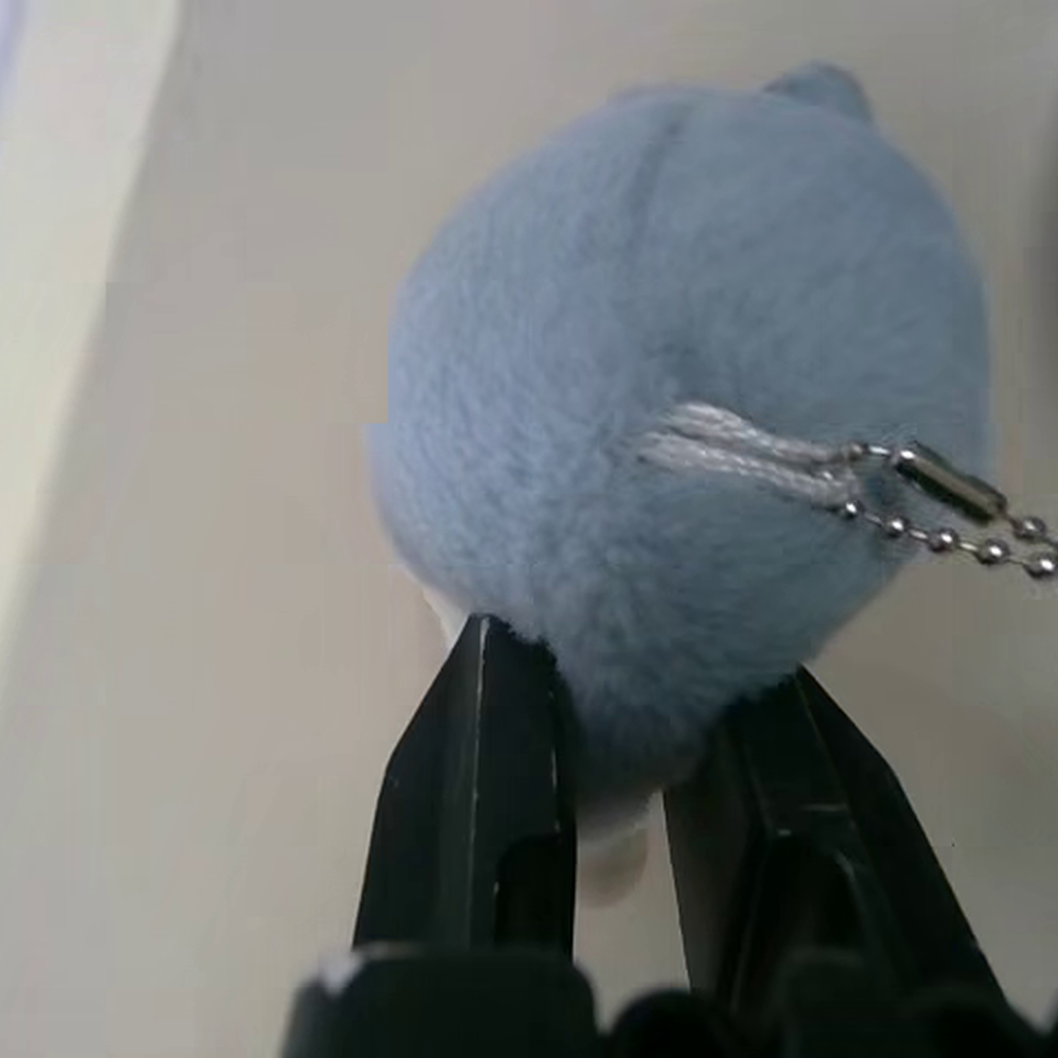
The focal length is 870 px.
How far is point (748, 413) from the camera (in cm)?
7.0
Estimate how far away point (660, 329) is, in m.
0.071
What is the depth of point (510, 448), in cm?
7.1
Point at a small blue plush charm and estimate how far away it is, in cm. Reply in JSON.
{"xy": [737, 263], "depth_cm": 7.1}
